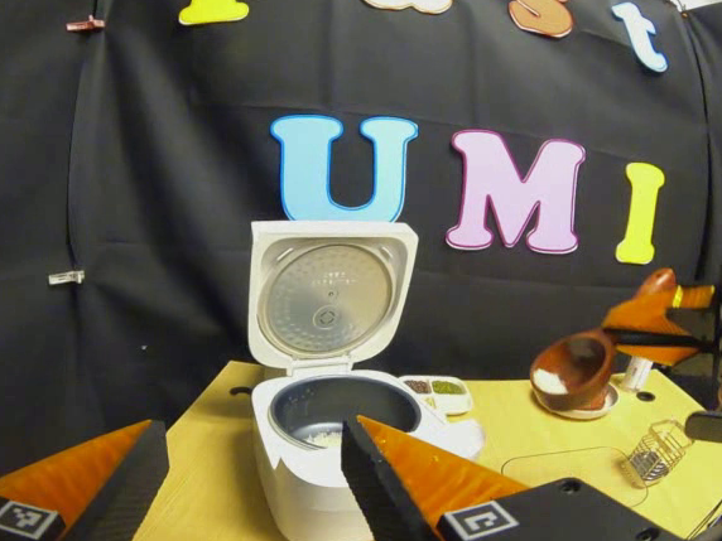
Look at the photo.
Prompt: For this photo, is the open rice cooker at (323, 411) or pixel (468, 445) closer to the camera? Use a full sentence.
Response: When the open rice cooker at (323, 411) and pixel (468, 445) are compared by distance to the camera, the closer is pixel (468, 445).

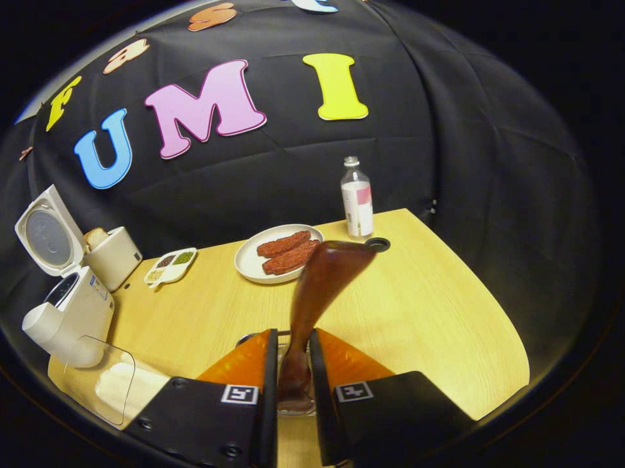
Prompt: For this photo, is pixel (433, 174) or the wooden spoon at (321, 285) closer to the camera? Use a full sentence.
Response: When pixel (433, 174) and the wooden spoon at (321, 285) are compared by distance to the camera, the closer is the wooden spoon at (321, 285).

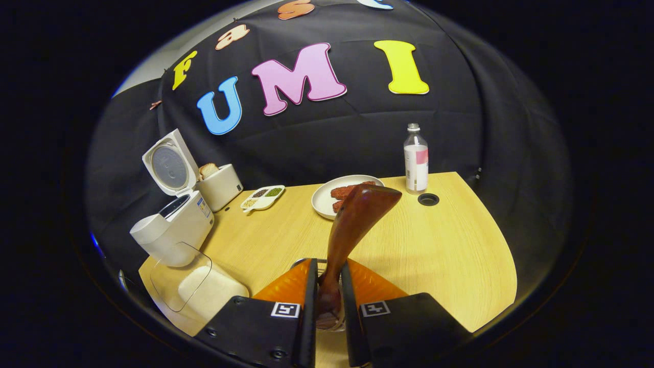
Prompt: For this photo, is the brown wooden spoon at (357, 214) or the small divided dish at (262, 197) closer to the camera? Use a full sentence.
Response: When the brown wooden spoon at (357, 214) and the small divided dish at (262, 197) are compared by distance to the camera, the closer is the brown wooden spoon.

